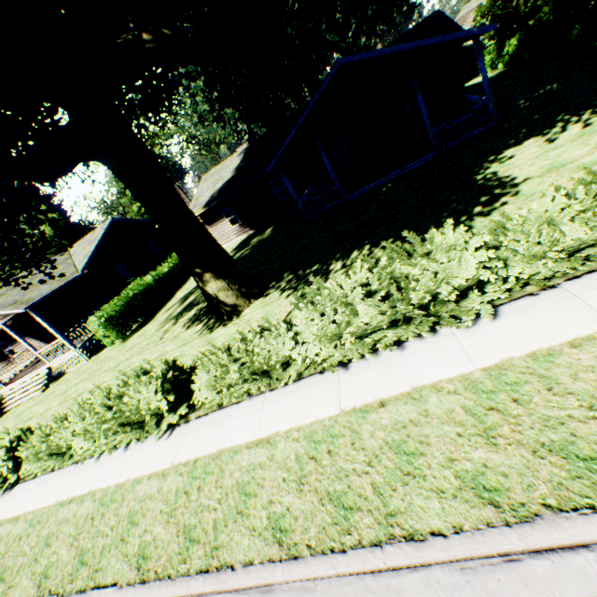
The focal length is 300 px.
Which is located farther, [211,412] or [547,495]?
[211,412]

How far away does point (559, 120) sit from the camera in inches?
407

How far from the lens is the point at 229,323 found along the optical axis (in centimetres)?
1148

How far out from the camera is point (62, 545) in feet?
20.3

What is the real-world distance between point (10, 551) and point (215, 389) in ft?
19.6

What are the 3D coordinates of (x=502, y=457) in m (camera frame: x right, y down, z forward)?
(2.34, 1.82, 3.42)

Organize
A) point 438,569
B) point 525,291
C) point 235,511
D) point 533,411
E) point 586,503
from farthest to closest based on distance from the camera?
1. point 525,291
2. point 235,511
3. point 533,411
4. point 438,569
5. point 586,503

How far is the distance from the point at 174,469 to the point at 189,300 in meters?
12.5

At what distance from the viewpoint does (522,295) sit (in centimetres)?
510

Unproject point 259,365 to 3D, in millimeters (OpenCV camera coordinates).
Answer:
(-877, 1511, 6762)

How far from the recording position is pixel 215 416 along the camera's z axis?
6973 mm

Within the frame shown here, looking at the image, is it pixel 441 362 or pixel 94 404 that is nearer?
pixel 441 362

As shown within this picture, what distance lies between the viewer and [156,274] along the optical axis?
2161 centimetres

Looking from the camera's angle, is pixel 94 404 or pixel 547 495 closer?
pixel 547 495

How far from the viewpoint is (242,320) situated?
11.0m

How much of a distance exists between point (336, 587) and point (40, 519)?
818 centimetres

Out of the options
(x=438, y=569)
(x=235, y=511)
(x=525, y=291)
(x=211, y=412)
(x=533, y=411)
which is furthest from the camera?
(x=211, y=412)

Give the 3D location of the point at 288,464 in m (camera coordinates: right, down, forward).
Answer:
(-0.16, 2.70, 4.86)

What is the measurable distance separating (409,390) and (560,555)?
91.5 inches

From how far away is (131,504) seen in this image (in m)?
6.06

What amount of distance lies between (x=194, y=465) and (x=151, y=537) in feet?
4.02

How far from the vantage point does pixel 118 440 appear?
25.7 feet

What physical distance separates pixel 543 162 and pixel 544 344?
7.24m
